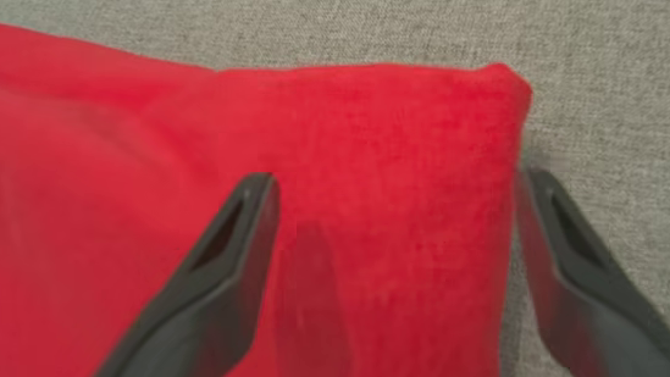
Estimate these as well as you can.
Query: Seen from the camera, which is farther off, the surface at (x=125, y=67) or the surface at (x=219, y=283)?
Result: The surface at (x=125, y=67).
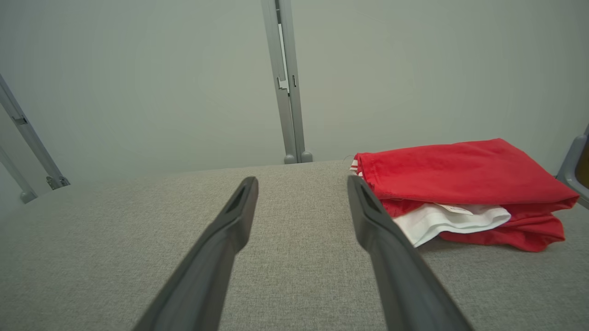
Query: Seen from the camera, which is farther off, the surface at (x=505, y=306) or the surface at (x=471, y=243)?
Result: The surface at (x=471, y=243).
